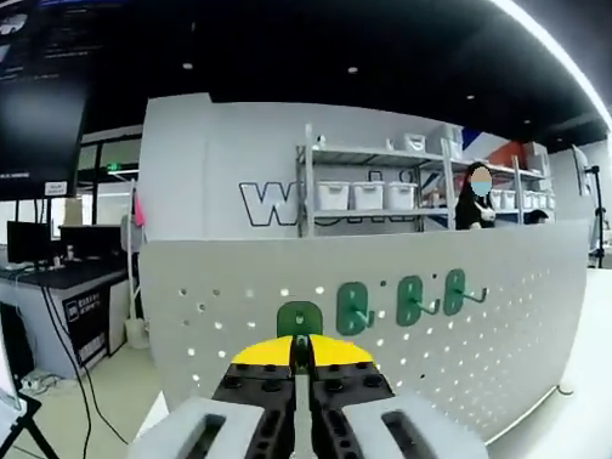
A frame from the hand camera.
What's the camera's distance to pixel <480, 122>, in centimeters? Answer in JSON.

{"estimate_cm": 297.4}

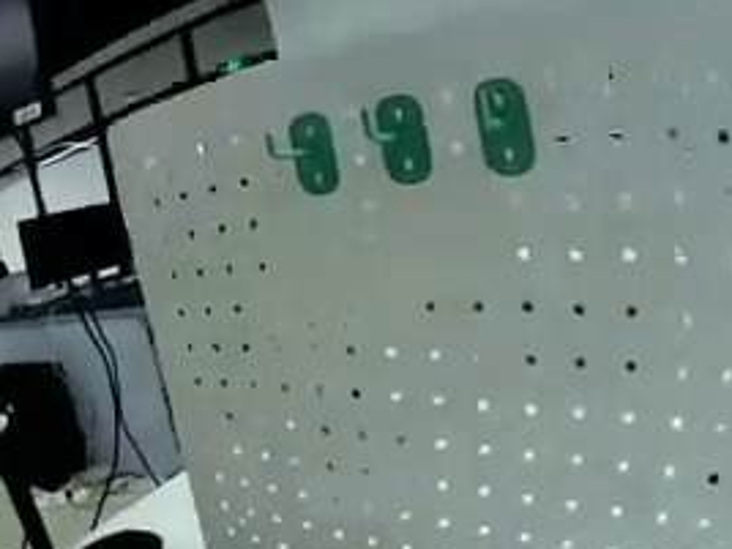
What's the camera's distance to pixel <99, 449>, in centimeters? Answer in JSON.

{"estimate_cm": 223.5}

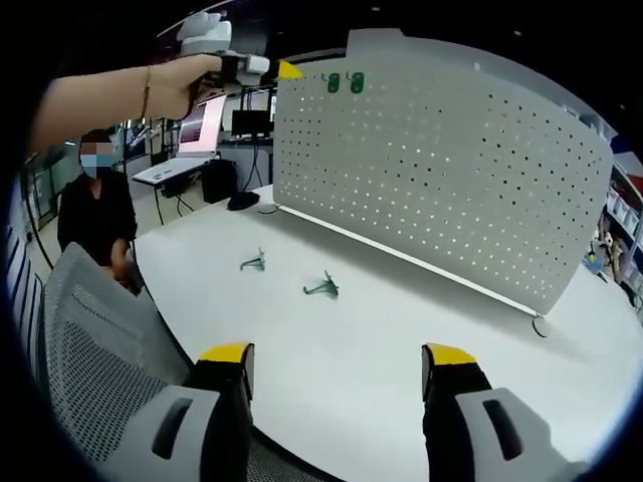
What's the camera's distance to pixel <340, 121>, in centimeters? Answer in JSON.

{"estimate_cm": 35.5}

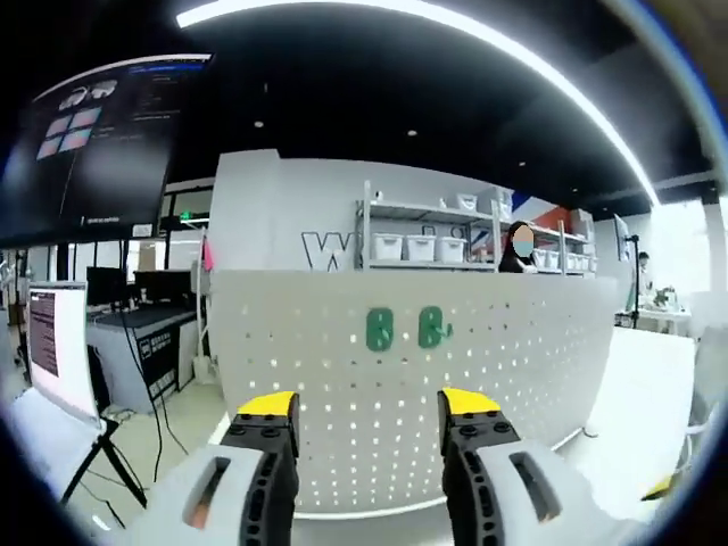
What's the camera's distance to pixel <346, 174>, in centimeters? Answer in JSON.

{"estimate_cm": 271.9}

